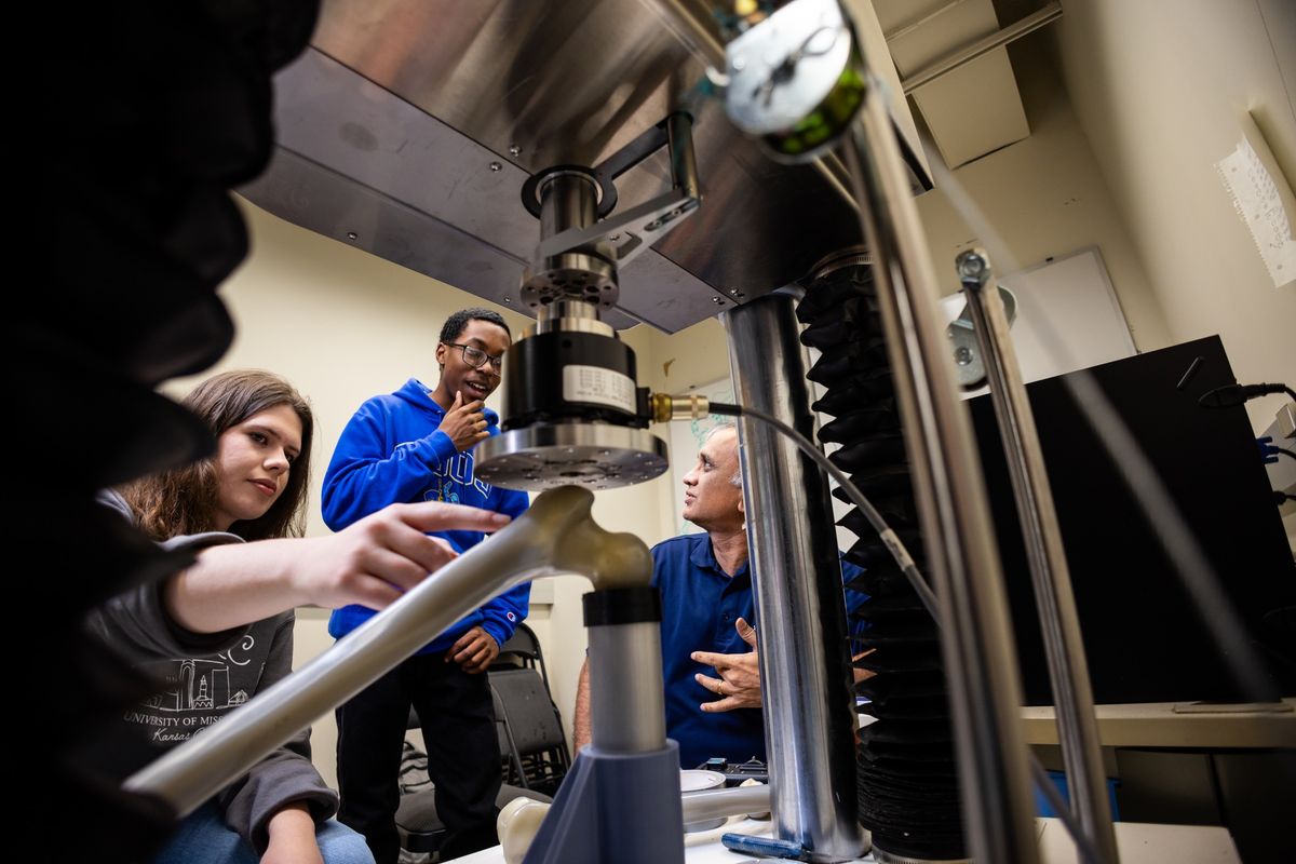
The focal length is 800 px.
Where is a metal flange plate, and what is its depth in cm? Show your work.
Pixel: (569, 457)
Edge pixels: (475, 460), (665, 455)
Apparent size = √((665 − 475)² + (460 − 455)²) = 190 px
Physical size ≈ 14.3 cm
Distance = focal length × physical size ÷ apparent size = 800 × 14.3 ÷ 190 = 60.2 cm
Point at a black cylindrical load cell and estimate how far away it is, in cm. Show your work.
Pixel: (571, 381)
Edge pixels: (504, 376), (647, 390)
Apparent size = √((647 − 504)² + (390 − 376)²) = 144 px
Physical size ≈ 10.7 cm
Distance = focal length × physical size ÷ apparent size = 800 × 10.7 ÷ 144 = 59.4 cm
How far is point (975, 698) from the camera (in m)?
0.326
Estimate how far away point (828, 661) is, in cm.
84.3
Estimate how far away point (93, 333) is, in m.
0.323
